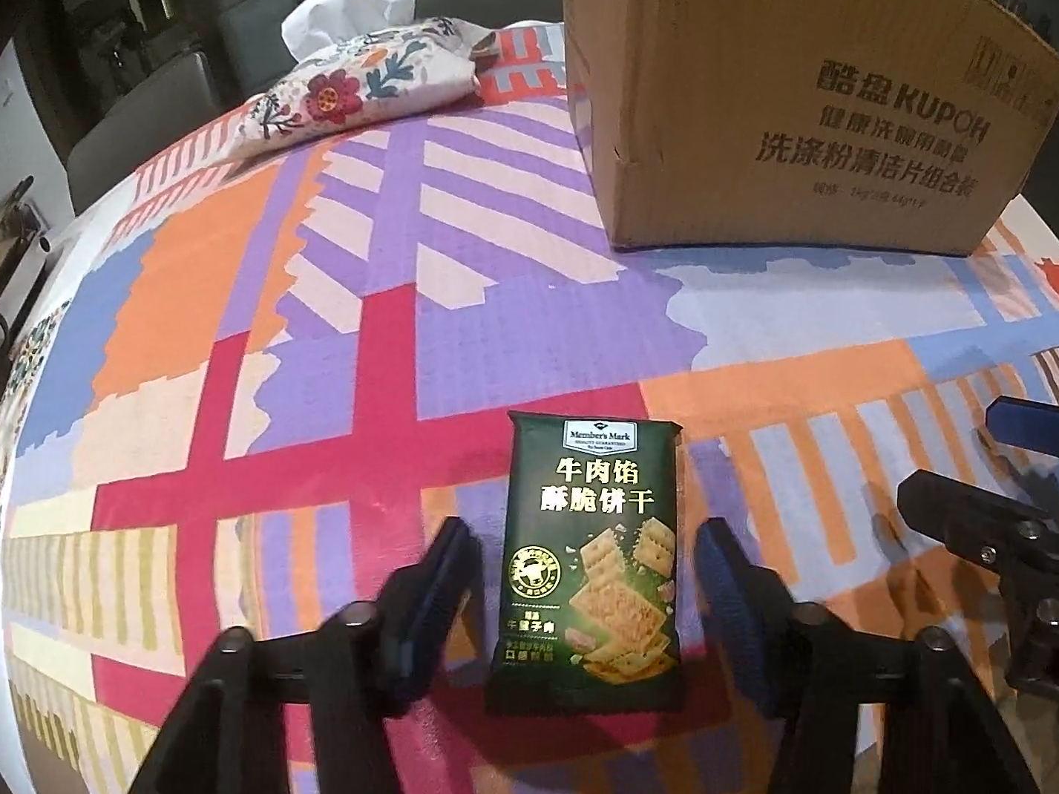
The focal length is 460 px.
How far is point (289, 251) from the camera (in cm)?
19.4
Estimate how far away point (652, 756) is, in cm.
9.8
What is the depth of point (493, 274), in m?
0.18
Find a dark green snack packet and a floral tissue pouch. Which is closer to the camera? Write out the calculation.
Dark green snack packet: at (586, 617), depth ≈ 10.8 cm
Floral tissue pouch: at (401, 70), depth ≈ 22.3 cm
Comparison: 10.8 < 22.3
Closer: dark green snack packet
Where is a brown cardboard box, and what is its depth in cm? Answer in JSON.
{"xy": [775, 73], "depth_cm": 10.8}
